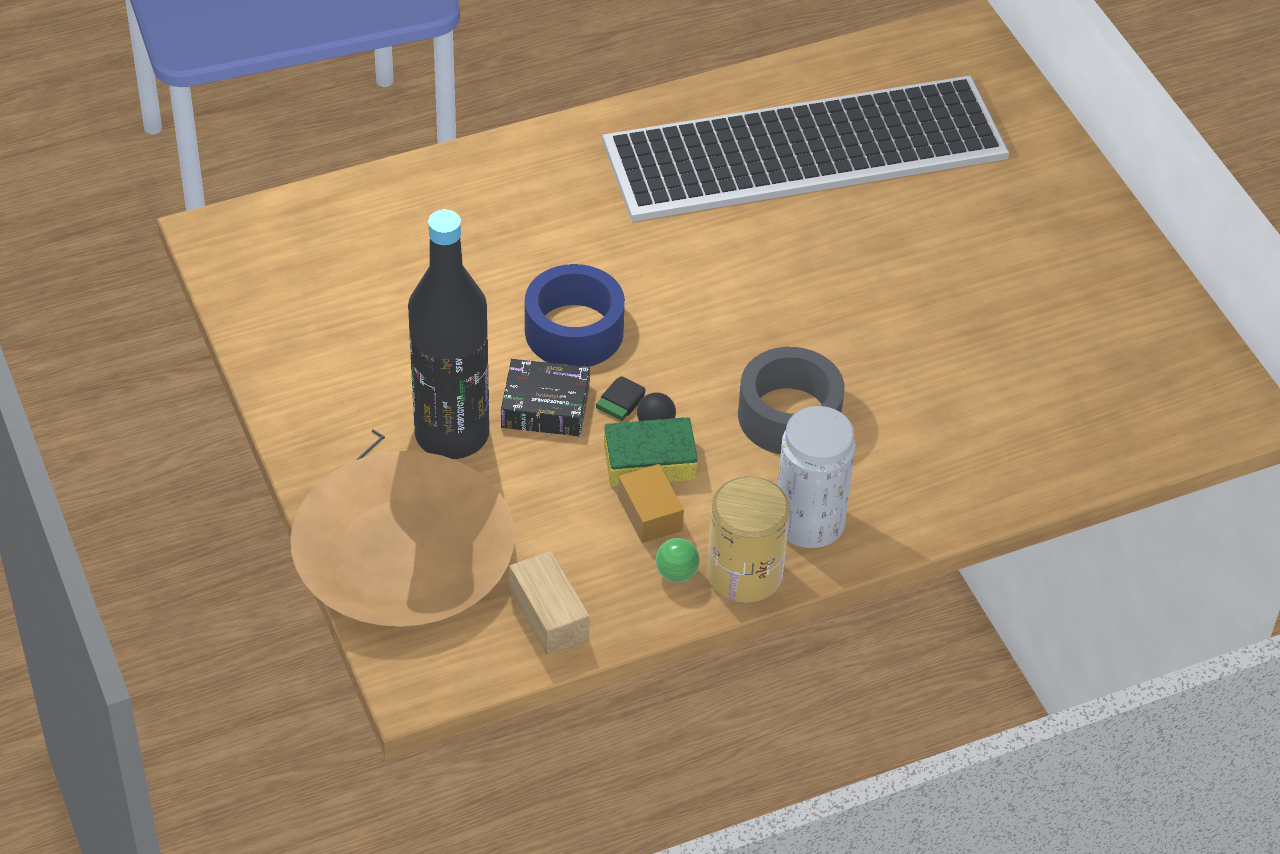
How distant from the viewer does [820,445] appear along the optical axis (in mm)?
2632

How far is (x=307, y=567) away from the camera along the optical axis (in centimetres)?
267.5

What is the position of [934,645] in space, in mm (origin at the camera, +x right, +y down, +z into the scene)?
(402, 298, 3791)

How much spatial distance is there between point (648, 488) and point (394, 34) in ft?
4.444

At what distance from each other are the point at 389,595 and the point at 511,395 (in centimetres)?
26.2

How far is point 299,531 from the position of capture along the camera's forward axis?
270.1 centimetres

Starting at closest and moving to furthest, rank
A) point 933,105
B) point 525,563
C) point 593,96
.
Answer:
point 525,563 → point 933,105 → point 593,96

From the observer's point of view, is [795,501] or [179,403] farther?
[179,403]

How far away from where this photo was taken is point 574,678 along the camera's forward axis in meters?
2.624

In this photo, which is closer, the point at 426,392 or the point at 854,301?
the point at 426,392

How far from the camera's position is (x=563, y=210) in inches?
119.25

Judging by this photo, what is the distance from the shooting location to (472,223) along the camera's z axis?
9.883 ft

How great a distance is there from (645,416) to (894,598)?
1124mm

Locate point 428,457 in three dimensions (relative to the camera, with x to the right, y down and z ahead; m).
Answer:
(-0.210, 0.030, 2.765)

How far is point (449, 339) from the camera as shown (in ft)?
8.725

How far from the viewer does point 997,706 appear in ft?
12.229

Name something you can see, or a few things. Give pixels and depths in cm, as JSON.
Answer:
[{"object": "can", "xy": [748, 539], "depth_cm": 260.8}]

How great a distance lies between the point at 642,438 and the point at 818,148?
0.483 metres
